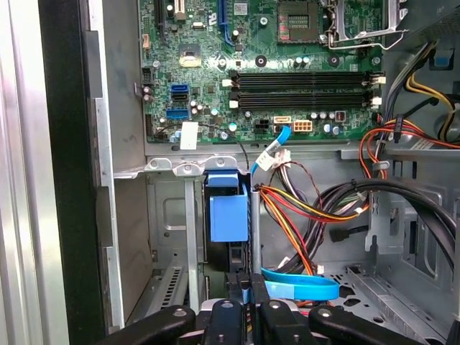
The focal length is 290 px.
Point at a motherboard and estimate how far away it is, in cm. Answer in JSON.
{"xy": [245, 68], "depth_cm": 28.6}
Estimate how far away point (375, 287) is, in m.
0.290
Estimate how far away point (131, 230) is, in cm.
24.5
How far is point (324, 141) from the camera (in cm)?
30.2
